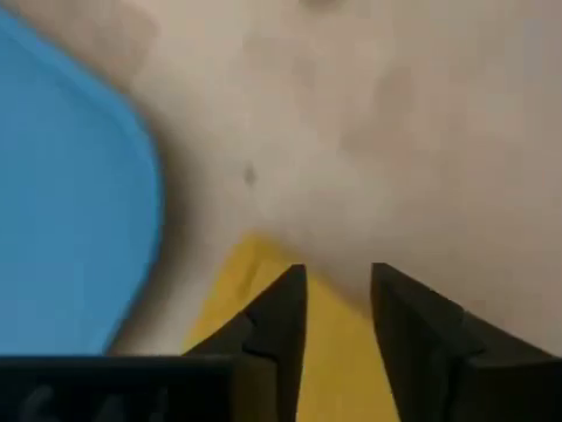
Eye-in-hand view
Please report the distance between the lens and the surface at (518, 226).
139 millimeters.

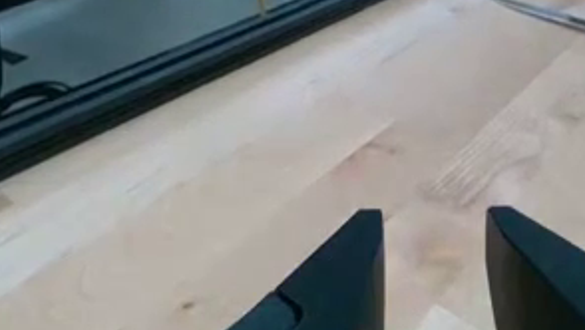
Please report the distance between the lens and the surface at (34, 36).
2108 millimeters.

